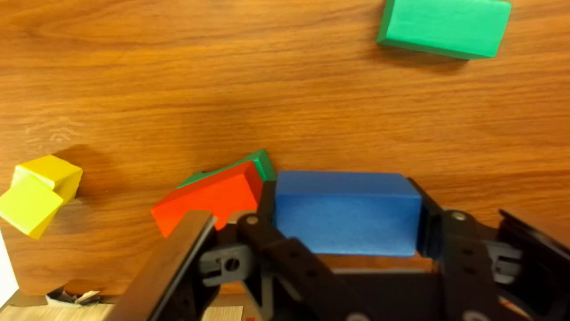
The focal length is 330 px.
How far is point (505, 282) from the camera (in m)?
0.117
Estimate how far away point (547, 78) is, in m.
0.207
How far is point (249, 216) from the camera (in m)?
0.123
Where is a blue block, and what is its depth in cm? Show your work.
Location: (348, 225)
Edge pixels: (346, 254), (349, 172)
Apparent size = √((349 − 346)² + (254 − 172)²) = 82 px
Physical size ≈ 3.9 cm
Depth = focal length × physical size / apparent size = 330 × 3.9 / 82 = 15.7 cm
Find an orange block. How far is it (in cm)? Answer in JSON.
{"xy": [223, 194], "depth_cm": 18.2}
